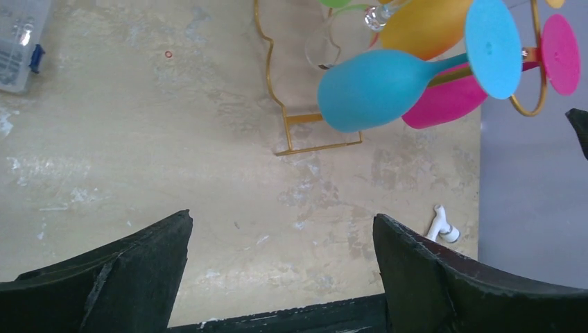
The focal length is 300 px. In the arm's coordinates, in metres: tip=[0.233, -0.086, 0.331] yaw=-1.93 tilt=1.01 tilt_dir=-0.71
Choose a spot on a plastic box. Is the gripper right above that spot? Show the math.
Plastic box: at (19, 57)
Where the gripper would land: (182, 199)
Offset right in the picture: about -0.178 m
Offset up in the picture: about 0.155 m
Picture right, in the arm's axes = (cos(yaw), sin(yaw)) = (cos(-1.93), sin(-1.93)) = (-0.352, -0.936)
Picture up, in the arm's axes = (-sin(yaw), cos(yaw)) = (0.936, -0.352)
Move = offset right * picture right + offset up * picture up = -0.178 * (-0.352, -0.936) + 0.155 * (0.936, -0.352) = (0.208, 0.112) m
Goal = tip + move = (0.233, -0.086) + (0.208, 0.112) = (0.441, 0.026) m
Distance to move = sqrt(0.208^2 + 0.112^2) = 0.236 m
Lined up (within 0.02 m)? 0.236 >= 0.02, so no
